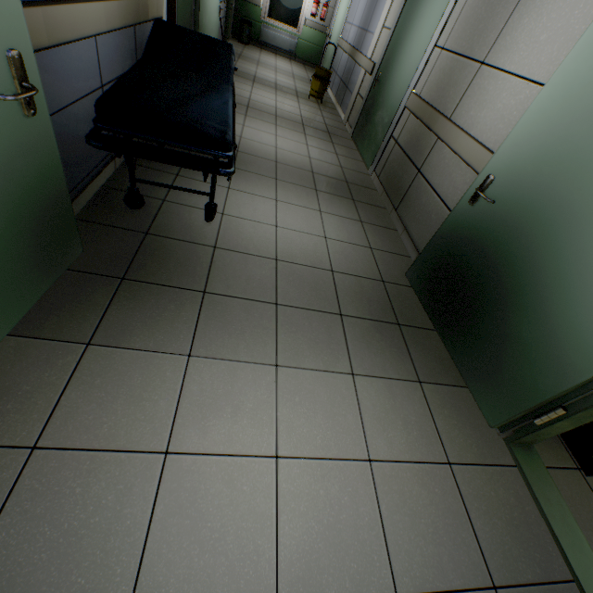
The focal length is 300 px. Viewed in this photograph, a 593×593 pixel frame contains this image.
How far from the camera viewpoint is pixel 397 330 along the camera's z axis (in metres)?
2.31

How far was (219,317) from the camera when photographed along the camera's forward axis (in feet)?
6.22

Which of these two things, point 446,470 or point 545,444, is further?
point 545,444

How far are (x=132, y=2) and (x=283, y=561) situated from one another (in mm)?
3808

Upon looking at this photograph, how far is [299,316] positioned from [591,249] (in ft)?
5.33

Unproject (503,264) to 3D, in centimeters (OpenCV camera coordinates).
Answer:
(133, -21, 191)

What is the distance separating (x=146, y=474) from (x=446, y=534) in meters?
1.41

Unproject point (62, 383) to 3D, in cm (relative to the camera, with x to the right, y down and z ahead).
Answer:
(-109, 40, 138)

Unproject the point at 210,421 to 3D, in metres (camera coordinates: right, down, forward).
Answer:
(-0.42, 0.61, 1.45)

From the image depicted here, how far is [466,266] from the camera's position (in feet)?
7.14

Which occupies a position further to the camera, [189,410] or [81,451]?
[189,410]

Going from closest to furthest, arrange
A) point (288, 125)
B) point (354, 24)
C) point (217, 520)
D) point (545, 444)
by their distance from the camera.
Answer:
point (217, 520) → point (545, 444) → point (288, 125) → point (354, 24)

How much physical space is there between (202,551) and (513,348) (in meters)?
1.92

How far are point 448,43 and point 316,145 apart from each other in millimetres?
2075

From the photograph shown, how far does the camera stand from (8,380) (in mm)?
1321

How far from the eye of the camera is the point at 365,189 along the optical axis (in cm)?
411

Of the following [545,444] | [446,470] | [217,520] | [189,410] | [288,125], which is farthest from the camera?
[288,125]

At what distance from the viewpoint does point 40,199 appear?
1.42 meters

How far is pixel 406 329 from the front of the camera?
235 cm

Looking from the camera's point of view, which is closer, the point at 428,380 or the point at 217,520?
the point at 217,520

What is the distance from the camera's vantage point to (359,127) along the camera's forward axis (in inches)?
210

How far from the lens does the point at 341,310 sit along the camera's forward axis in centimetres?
228

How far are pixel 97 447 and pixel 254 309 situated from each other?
1093 millimetres
